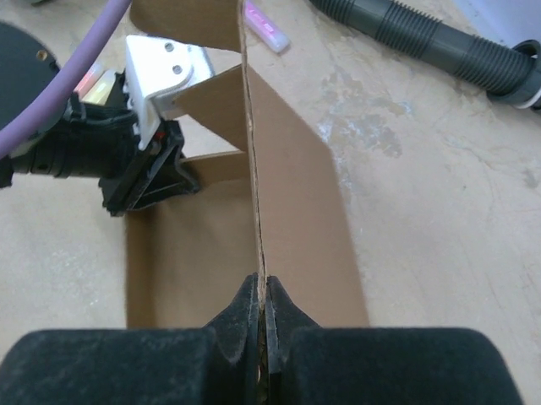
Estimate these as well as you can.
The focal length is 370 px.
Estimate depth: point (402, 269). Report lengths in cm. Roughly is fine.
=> around 39 cm
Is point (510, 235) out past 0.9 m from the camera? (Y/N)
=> N
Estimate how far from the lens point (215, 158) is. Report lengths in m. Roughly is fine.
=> around 0.35 m
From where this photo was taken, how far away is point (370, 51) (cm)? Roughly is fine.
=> around 45 cm
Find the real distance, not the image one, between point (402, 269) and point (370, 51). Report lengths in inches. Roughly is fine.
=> around 10 in
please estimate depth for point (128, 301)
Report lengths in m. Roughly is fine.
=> around 0.34 m
